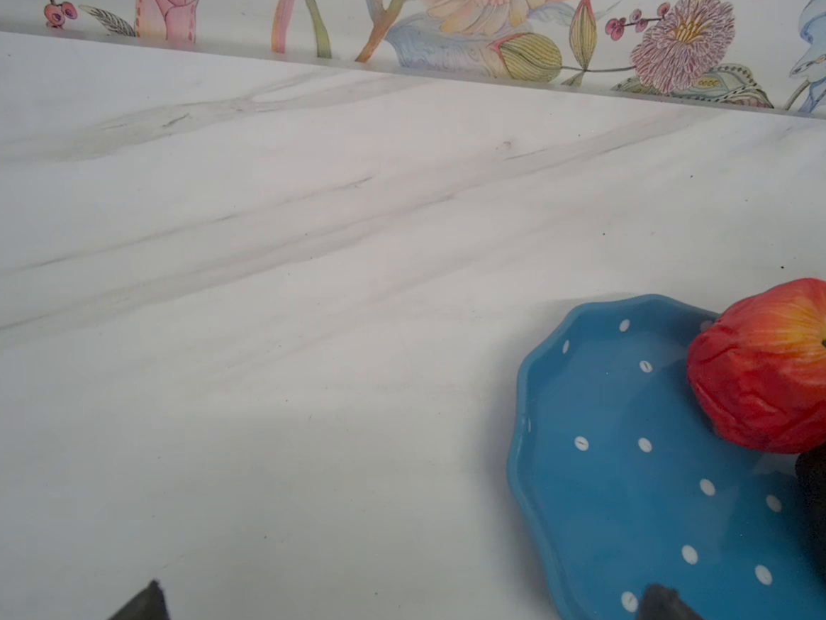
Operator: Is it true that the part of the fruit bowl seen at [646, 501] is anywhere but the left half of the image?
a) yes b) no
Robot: a
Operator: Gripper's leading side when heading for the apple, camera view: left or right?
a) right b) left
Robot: a
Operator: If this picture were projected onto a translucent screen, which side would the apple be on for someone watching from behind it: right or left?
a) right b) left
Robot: b
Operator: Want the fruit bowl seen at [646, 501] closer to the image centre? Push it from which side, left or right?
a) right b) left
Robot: a
